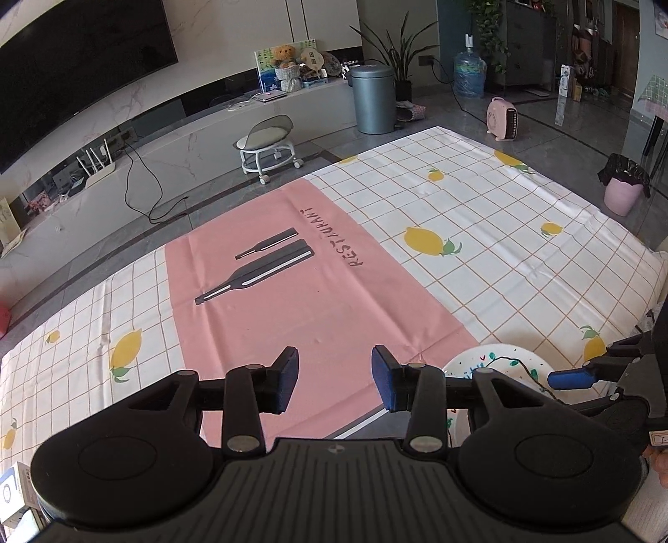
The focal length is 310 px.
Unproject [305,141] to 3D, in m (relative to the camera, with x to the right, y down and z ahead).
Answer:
(-0.169, -0.789, 1.668)

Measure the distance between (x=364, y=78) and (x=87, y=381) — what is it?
1.716 m

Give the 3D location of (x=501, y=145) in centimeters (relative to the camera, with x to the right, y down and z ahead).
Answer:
(92.0, -73.5, 143.8)

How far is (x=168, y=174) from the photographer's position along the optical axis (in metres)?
1.376

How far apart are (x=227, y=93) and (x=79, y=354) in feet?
5.531

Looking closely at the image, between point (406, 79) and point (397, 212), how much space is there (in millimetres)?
1832

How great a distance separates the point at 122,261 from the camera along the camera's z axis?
118.7 centimetres

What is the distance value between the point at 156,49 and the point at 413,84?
1849 mm

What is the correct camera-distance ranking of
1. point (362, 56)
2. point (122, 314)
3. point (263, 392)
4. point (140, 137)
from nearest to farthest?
point (263, 392), point (122, 314), point (140, 137), point (362, 56)

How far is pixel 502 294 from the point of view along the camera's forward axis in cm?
33.3

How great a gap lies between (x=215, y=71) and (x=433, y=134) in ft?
4.609

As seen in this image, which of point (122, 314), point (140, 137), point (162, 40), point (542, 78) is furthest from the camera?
point (542, 78)

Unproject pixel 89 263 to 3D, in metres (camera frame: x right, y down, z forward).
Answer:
(-1.261, -0.079, 1.234)

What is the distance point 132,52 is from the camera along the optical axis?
3.211 feet

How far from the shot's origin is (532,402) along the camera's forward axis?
0.225 feet

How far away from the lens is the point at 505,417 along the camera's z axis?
0.060 m

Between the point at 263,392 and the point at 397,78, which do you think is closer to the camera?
the point at 263,392

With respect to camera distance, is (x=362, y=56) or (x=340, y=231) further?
(x=362, y=56)

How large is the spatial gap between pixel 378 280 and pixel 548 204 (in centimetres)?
35.1

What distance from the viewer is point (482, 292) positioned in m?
0.341

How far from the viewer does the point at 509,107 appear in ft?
4.303

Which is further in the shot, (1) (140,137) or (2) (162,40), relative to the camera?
(1) (140,137)

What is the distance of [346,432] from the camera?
0.257 m
